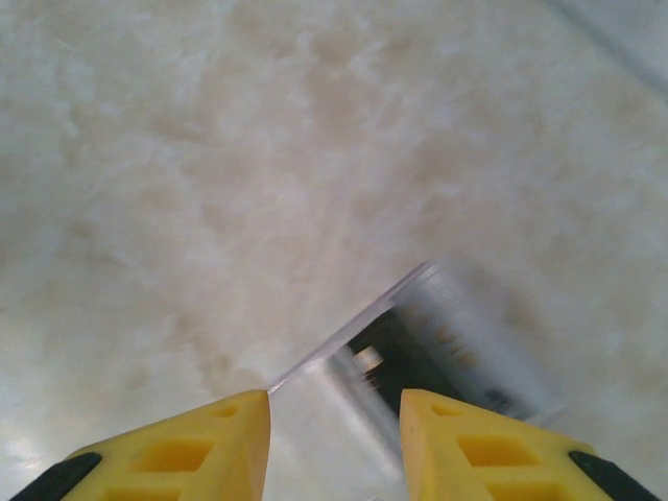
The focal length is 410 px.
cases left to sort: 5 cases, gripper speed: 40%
Check the photo: how much farther is the surface at (562, 133) than the surface at (53, 140)? Tell me briefly. Answer: Approximately 4.6 centimetres.
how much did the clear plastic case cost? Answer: can't tell from the photo
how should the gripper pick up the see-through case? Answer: gently by its edges, without squeezing hard
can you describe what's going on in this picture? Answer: two yellow gripper fingers with black parts reach in from the bottom edge. near them, a clear plastic case with something dark inside lies on a beige, mottled surface. the rest of the surface is mostly empty, with a greyish line in the top right corner.
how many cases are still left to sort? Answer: there are 5 cases left to sort.
